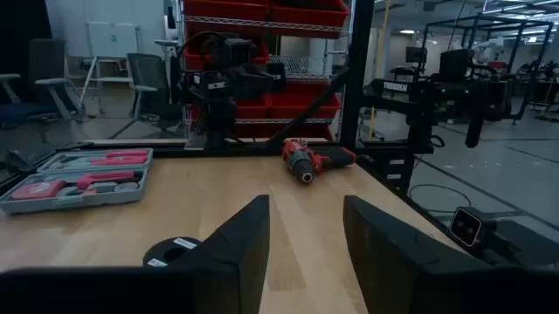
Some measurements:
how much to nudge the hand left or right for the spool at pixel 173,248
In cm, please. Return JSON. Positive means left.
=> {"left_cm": 13.8}
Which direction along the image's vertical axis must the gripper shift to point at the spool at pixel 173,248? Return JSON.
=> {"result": "down"}
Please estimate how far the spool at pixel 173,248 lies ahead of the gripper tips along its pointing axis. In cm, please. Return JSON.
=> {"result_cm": 17.9}
